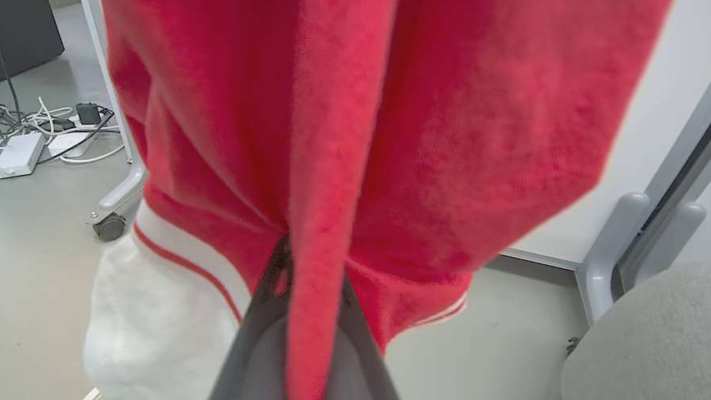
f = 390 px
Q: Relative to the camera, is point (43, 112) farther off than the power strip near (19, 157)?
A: Yes
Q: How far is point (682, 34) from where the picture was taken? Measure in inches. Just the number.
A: 20.6
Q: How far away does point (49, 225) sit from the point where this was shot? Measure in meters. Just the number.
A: 0.813
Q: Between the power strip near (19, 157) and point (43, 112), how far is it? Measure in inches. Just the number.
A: 11.8
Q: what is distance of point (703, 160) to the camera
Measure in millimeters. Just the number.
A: 601
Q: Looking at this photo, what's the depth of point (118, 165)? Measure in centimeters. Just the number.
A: 103.2
